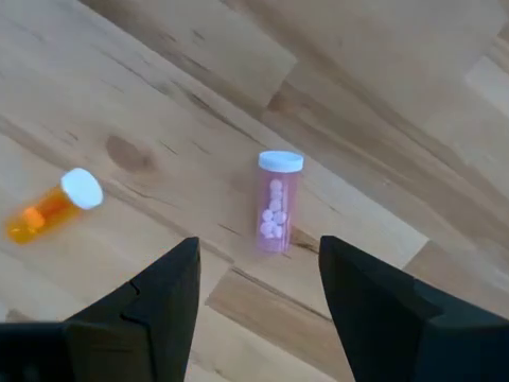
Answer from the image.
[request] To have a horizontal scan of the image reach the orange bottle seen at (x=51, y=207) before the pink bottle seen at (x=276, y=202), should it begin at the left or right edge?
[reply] left
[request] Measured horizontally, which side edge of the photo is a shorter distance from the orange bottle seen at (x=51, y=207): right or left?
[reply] left
